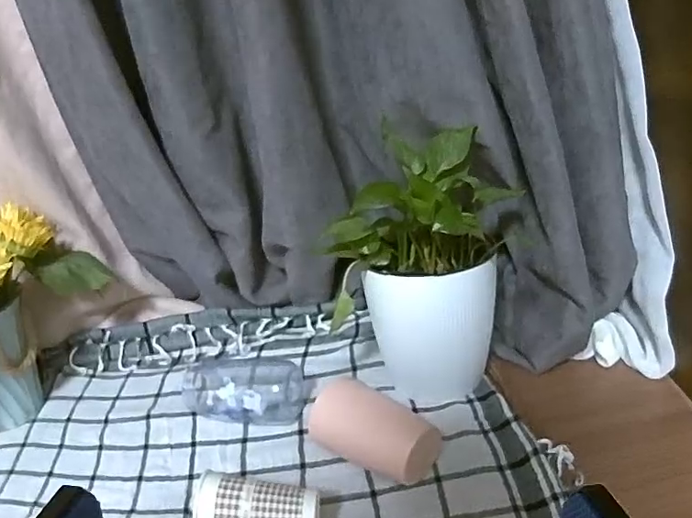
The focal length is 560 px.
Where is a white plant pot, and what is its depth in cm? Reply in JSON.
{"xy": [430, 322], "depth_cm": 53.3}
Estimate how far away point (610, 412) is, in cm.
53.2
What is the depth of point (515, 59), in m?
0.467
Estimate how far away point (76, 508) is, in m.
0.094
